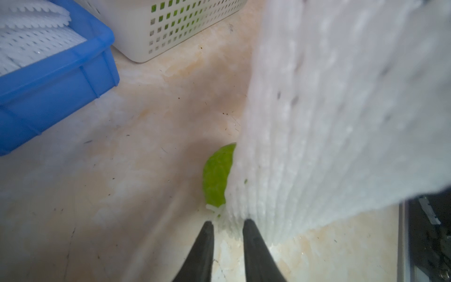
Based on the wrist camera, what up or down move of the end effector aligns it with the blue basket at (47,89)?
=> 64 mm up
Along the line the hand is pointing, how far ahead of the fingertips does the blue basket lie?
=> about 66 mm
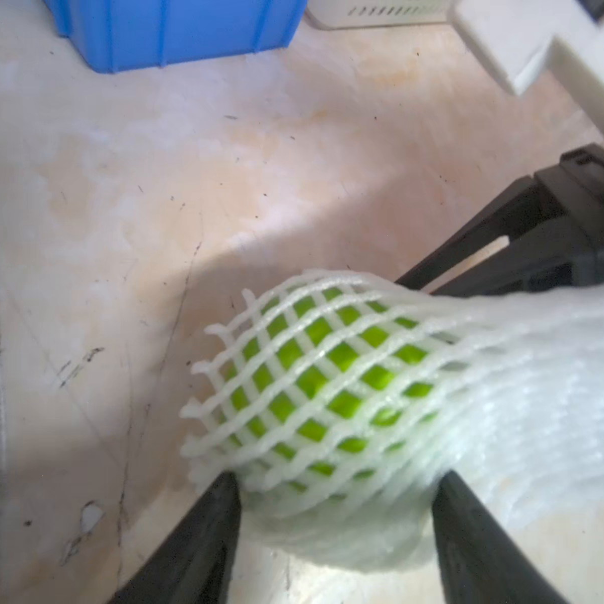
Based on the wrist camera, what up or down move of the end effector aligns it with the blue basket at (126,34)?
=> 116 mm up
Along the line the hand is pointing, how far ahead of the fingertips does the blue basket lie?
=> about 108 mm
